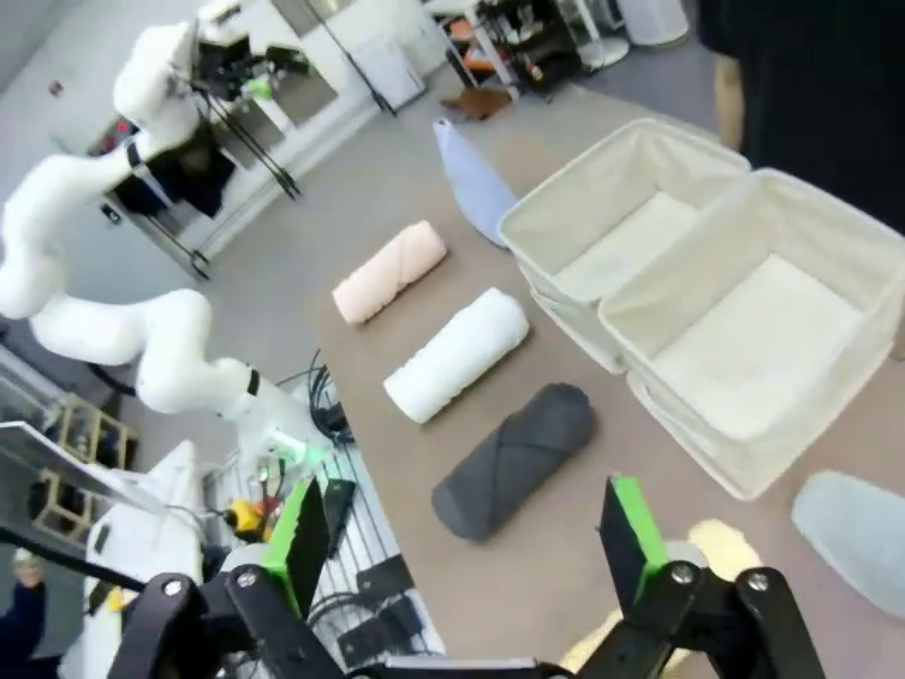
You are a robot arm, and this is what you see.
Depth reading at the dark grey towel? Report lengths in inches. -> About 21 in.
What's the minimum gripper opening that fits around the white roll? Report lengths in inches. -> About 3 in.
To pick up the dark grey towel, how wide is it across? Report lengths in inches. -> About 3 in.
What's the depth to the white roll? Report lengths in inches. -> About 26 in.
